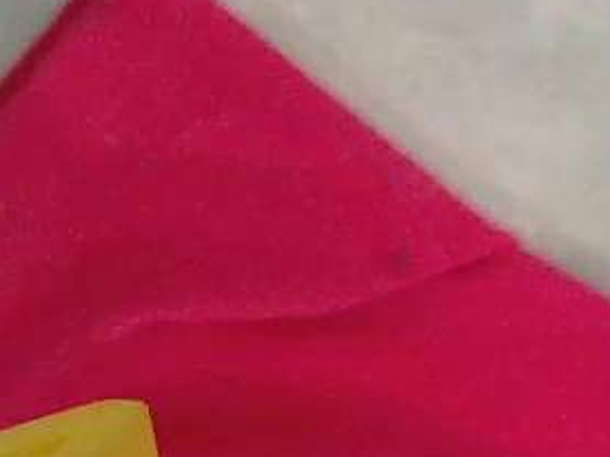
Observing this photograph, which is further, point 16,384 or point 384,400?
point 384,400

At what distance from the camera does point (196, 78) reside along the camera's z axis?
18.2 centimetres

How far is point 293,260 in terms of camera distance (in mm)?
200

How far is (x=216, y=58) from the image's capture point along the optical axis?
0.599 ft

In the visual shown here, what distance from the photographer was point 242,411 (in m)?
0.205

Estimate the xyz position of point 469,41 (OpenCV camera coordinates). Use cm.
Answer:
(4.0, -4.5, 20.4)

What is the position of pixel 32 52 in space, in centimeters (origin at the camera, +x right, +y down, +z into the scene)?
(-5.2, -3.4, 17.2)

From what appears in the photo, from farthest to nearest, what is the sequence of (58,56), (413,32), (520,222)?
(520,222)
(413,32)
(58,56)

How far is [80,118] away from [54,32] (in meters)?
0.018

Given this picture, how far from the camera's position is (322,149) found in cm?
19.6

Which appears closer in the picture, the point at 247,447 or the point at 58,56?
the point at 58,56

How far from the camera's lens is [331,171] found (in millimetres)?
198

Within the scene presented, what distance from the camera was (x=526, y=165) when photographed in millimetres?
220

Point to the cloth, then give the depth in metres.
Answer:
(225, 225), 0.193 metres

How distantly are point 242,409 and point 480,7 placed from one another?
10.8cm

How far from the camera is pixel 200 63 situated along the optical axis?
0.182m

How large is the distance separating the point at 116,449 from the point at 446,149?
0.138m

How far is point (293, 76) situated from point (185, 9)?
2.8 cm
